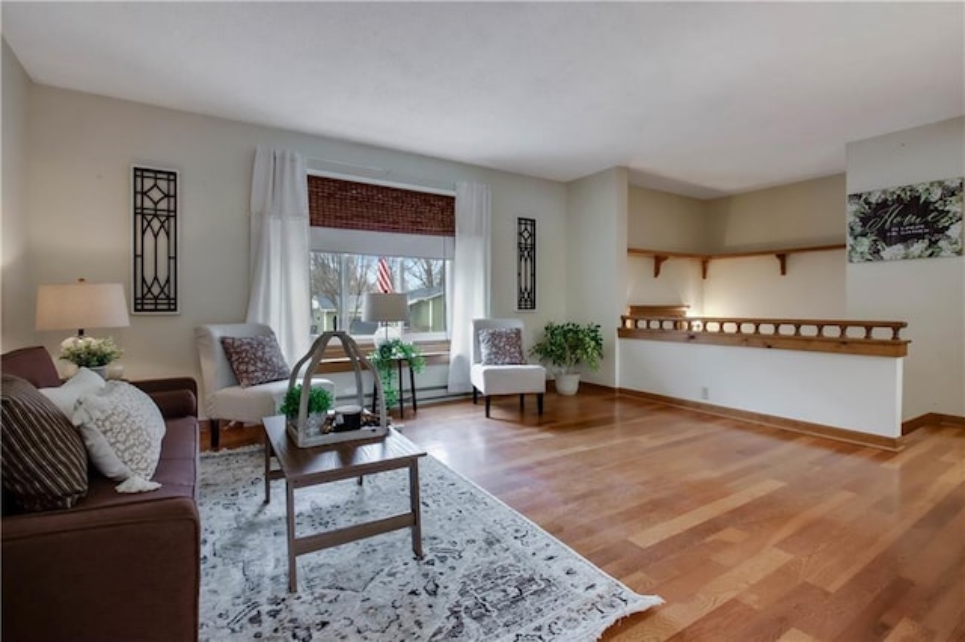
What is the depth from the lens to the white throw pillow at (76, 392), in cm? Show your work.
Edge pixels: (58, 408), (96, 372)
Real span across the view ≈ 20.8 cm
Span in pixels = √((96 − 58)² + (408 − 372)²) = 52 px
Focal length ≈ 470 px
Distance = focal length × real span ÷ span in pixels = 470 × 20.8 ÷ 52 = 188.0 cm
